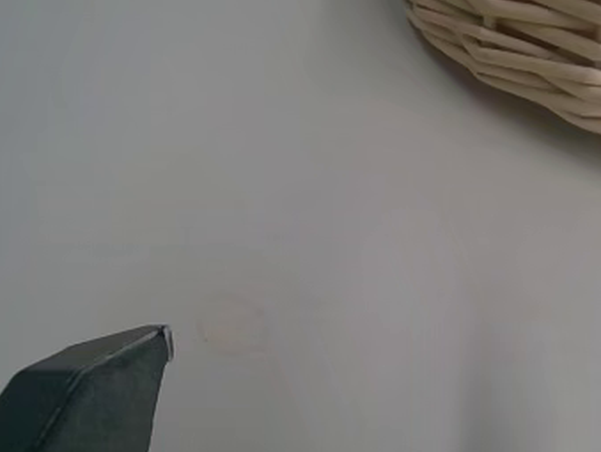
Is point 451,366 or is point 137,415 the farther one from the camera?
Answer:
point 451,366
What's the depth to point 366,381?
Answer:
approximately 16.0 cm
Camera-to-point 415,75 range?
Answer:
approximately 24.1 cm
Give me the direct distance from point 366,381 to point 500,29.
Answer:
approximately 11.4 cm
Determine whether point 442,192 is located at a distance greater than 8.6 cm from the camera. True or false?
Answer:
true
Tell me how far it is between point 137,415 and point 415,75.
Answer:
approximately 18.0 cm
